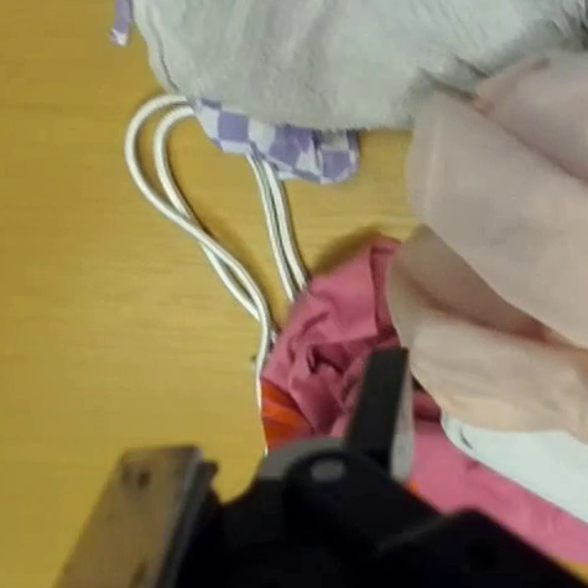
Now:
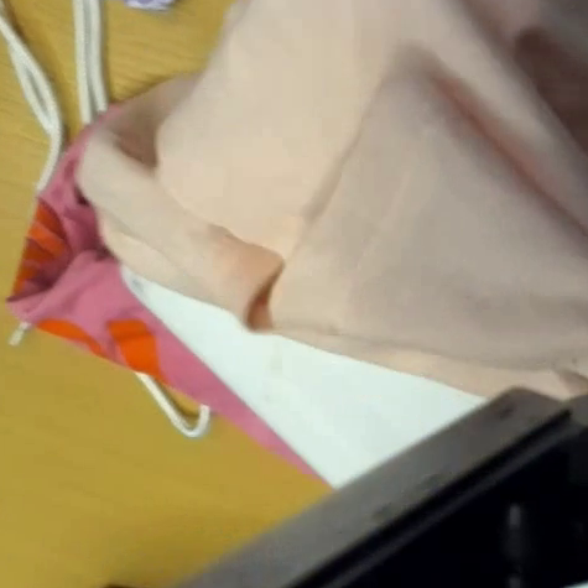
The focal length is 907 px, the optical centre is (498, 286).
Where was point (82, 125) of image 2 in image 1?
[286, 302]
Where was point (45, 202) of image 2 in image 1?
[268, 380]
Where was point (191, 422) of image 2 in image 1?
hidden
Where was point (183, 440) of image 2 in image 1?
hidden
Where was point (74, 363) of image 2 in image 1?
hidden
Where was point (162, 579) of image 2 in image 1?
out of view
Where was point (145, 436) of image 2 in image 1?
hidden
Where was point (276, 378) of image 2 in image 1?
out of view
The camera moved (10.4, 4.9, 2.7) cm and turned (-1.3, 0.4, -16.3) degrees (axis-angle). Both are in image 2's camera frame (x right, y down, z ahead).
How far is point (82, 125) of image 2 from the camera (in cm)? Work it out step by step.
Match in image 1: (286, 302)
Lens distortion: small
Without the rotation = (286, 302) rotated by (1.3, -0.4, 16.3) degrees = (286, 221)
Parallax in x = 286 - 82 = 204 px
Pixels from centre = 286 - 498 = -212 px
Depth = (focal length * move right - pixels from centre * move ahead) / parallax = (907 * 10.4 - (-212) * 2.7) / 204 = (9432.8 - (-572.4)) / 204 = 10005.2 / 204 = 49.0 cm
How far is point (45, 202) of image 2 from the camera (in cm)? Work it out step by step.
Match in image 1: (268, 380)
Lens distortion: small
Without the rotation = (268, 380) rotated by (1.3, -0.4, 16.3) degrees = (247, 290)
Parallax in x = 247 - 45 = 202 px
Pixels from centre = 247 - 498 = -251 px
Depth = (focal length * move right - pixels from centre * move ahead) / parallax = (907 * 10.4 - (-251) * 2.7) / 202 = (9432.8 - (-677.7)) / 202 = 10110.5 / 202 = 50.1 cm
